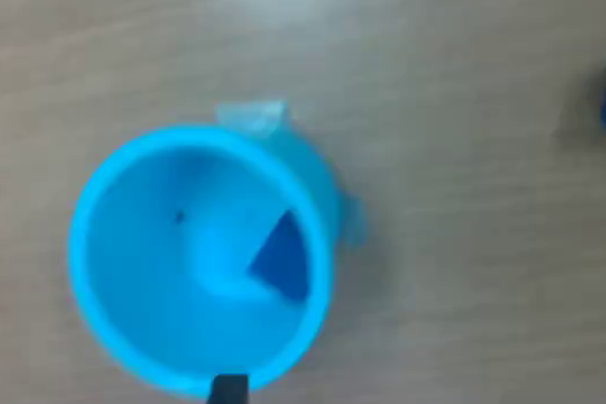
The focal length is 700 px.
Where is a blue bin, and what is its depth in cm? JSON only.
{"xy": [205, 228], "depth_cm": 32.6}
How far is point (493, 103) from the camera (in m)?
0.292
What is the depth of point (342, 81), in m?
0.304
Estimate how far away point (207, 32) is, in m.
0.313
